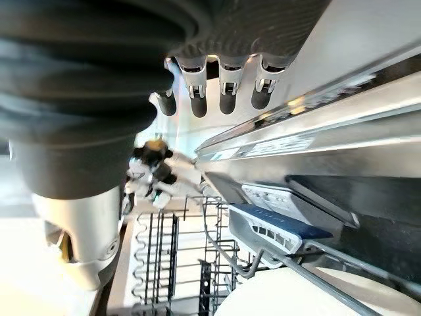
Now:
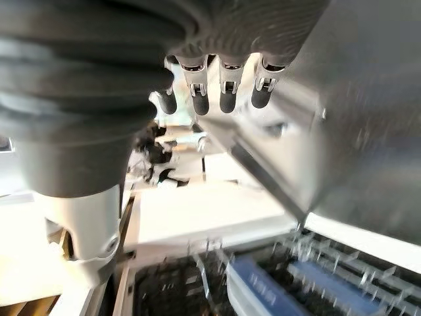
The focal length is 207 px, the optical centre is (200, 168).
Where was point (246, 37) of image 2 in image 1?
on the gripper
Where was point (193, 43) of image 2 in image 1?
on the gripper
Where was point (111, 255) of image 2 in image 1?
on the gripper
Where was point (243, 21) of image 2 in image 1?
on the gripper
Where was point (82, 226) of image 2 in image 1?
on the gripper
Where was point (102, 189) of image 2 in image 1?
on the gripper
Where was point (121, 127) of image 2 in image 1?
on the gripper
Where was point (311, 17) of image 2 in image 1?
on the gripper
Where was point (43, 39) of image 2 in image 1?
on the gripper
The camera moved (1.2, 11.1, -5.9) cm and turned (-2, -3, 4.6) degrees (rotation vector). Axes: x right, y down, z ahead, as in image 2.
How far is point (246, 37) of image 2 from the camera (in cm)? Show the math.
Same point in image 1: it moves with the camera, so can't triangulate
Estimated depth ~ 7.2 cm
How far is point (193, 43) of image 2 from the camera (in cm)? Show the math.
Same point in image 1: it moves with the camera, so can't triangulate
Estimated depth ~ 7.1 cm
